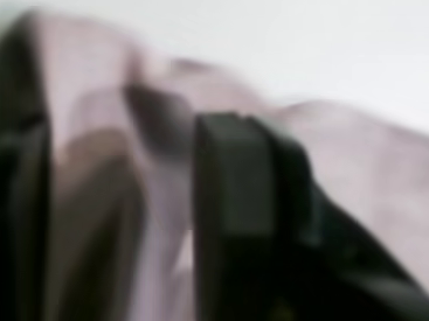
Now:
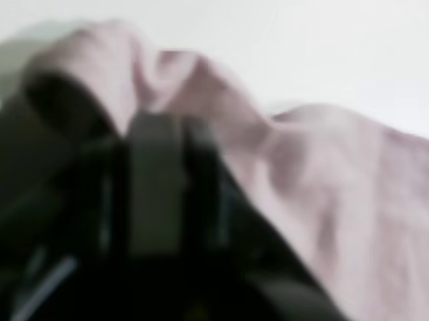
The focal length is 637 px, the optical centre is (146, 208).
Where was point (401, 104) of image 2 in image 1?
[400, 89]
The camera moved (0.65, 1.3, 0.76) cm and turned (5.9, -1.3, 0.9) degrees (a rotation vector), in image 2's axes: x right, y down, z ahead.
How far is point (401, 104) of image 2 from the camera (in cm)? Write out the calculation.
In image 1: (400, 89)
Lens distortion: small
Without the rotation = (400, 89) rotated by (-5.9, 1.3, -0.9) degrees = (412, 151)
Disparity in y = 151 - 104 = 47 px
Pixels from centre = 151 - 208 = -57 px
Depth = (focal length × move down - pixels from centre × move ahead) / disparity = (637 × 1.3 - (-57) × 0.76) / 47 = (828.1 - (-43.32)) / 47 = 871.42 / 47 = 18.5 cm
